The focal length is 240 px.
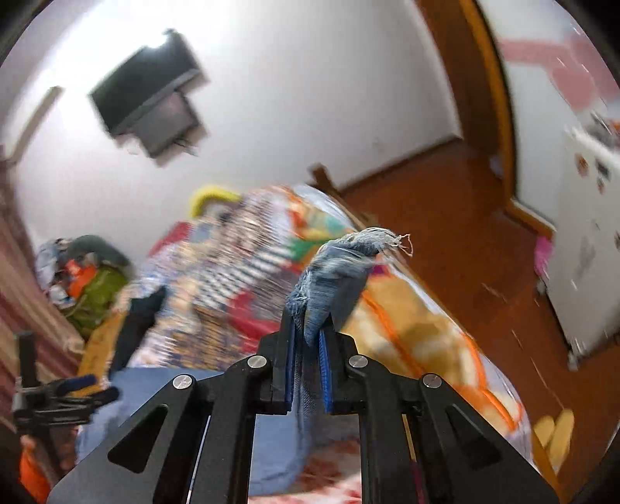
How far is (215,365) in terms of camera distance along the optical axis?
13.48 inches

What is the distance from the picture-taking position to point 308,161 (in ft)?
5.264

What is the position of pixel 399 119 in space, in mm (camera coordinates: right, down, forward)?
(762, -1091, 1555)

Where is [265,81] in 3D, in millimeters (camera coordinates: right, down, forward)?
(-245, -1136, 1218)

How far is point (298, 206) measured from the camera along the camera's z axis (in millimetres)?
601

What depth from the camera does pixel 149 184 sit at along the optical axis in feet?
4.501

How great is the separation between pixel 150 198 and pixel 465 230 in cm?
200.1

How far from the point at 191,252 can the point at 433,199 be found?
1350 millimetres

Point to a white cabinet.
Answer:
[581, 252]

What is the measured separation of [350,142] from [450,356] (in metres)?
1.661

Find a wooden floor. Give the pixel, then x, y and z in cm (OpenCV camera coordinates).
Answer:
(446, 217), at (79.3, -22.1, 114.4)

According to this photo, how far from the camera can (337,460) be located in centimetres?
18.8

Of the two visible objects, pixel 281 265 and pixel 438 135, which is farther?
pixel 438 135

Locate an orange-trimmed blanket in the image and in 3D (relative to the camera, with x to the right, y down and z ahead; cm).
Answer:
(419,333), at (15.7, 10.4, 28.7)

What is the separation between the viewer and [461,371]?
9.25 inches

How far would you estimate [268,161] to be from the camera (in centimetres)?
153.6

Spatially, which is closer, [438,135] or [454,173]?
[454,173]

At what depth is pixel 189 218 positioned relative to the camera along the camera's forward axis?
1.574m

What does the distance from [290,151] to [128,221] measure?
133.0 cm

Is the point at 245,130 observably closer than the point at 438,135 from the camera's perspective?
Yes
